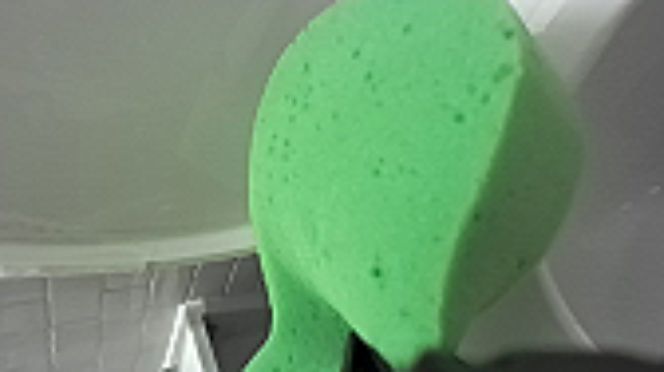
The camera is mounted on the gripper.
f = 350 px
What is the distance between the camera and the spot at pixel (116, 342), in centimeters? 72.4 centimeters
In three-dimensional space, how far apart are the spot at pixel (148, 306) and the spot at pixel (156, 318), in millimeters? 50 millimeters
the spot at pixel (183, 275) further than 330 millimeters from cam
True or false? true
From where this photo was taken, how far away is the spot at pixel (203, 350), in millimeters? 668 millimeters
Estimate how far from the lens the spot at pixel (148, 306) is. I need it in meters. 0.708 meters
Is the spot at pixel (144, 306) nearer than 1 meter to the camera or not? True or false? true
